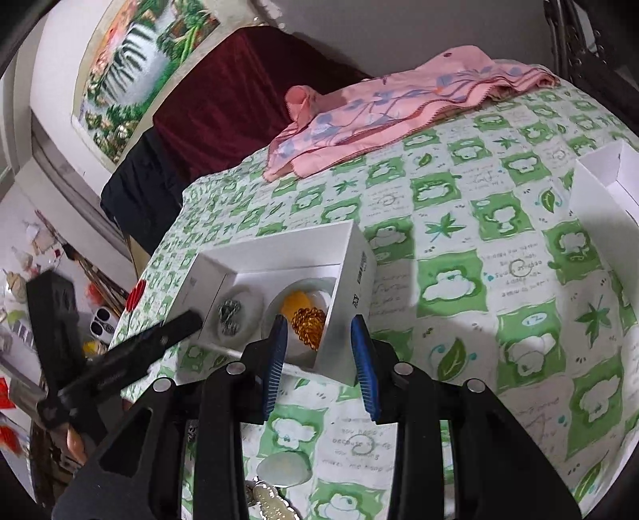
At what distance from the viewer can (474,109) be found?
22.7cm

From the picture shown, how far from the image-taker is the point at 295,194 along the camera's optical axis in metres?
0.306

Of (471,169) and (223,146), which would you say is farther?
(223,146)

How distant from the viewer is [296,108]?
431 millimetres

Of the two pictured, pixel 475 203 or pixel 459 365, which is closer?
pixel 459 365

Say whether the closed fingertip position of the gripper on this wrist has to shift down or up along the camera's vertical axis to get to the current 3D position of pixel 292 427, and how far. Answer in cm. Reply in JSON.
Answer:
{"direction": "down", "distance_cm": 6.9}

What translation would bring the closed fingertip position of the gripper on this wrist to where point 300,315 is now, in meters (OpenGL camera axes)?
(-0.013, 0.001, -0.034)

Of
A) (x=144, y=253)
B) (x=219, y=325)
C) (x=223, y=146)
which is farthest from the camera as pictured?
(x=144, y=253)

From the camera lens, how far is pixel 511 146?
0.166 meters

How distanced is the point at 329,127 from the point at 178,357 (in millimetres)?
391

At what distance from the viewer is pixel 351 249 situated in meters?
0.146

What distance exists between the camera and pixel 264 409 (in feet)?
0.217

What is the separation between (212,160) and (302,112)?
0.309 meters

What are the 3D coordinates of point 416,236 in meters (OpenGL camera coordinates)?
(0.074, 0.019, -0.172)

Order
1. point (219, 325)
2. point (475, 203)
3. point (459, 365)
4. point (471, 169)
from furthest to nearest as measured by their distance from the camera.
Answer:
point (219, 325), point (471, 169), point (475, 203), point (459, 365)

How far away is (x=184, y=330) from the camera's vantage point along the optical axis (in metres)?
0.163

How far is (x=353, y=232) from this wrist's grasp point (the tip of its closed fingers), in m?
0.062

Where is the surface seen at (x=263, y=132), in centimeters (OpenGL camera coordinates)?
(-12.4, 29.5, -49.6)

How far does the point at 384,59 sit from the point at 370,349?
68.4cm

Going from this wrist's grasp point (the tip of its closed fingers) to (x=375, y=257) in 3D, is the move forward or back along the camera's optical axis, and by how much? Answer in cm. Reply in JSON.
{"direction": "forward", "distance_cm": 4.5}

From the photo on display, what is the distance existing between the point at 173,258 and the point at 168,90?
640mm

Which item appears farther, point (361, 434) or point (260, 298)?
point (260, 298)

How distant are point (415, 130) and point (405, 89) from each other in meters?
0.146

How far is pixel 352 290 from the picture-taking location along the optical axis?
141mm

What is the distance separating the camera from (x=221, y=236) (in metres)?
0.352

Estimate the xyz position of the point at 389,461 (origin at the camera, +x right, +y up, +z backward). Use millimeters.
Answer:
(37, -103, -92)

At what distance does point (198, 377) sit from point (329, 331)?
0.166m
